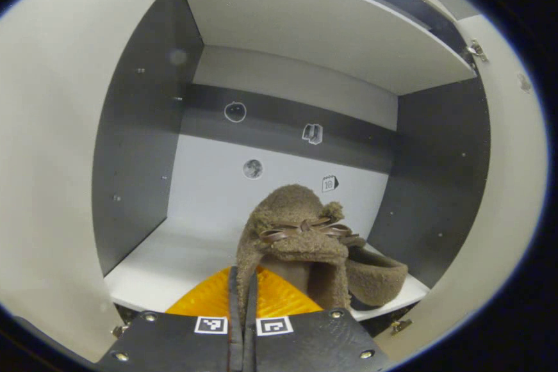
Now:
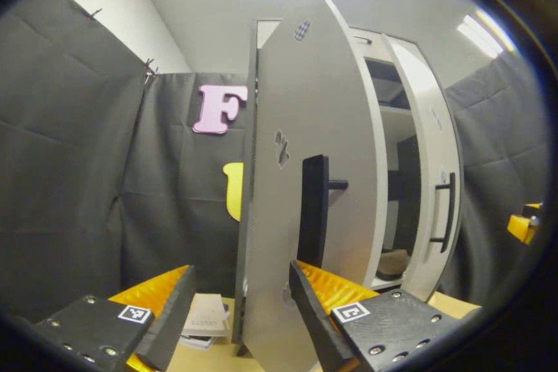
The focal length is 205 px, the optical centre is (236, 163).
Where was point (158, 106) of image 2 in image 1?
hidden
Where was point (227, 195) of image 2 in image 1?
hidden
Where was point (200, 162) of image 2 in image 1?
hidden
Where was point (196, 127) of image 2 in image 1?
hidden
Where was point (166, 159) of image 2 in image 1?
hidden
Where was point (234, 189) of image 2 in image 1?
hidden
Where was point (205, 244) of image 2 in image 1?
hidden
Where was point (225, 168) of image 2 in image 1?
hidden
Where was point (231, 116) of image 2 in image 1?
hidden
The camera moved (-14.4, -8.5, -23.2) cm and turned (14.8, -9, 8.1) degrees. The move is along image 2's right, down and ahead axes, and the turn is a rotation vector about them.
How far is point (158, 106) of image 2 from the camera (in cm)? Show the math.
In image 1: hidden, so can't triangulate
Estimated depth: about 116.1 cm
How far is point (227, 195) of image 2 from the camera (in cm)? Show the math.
In image 1: hidden, so can't triangulate
Estimated depth: about 103.9 cm
